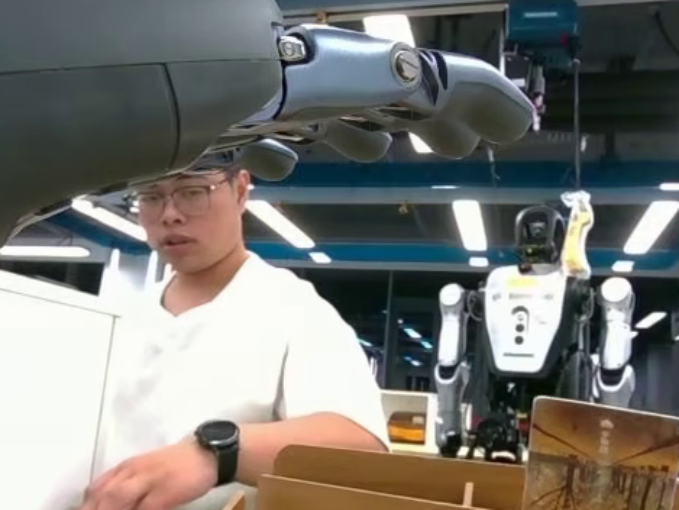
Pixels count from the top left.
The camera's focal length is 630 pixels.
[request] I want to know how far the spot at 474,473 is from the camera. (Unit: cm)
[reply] about 28.1cm
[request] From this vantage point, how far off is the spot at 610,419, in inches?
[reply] about 8.8in
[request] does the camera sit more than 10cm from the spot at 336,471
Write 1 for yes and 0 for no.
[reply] 1
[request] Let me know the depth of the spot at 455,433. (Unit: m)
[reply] about 2.232m
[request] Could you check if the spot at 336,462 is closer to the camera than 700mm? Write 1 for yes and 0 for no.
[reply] 1
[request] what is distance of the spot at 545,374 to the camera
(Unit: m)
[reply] about 2.030m
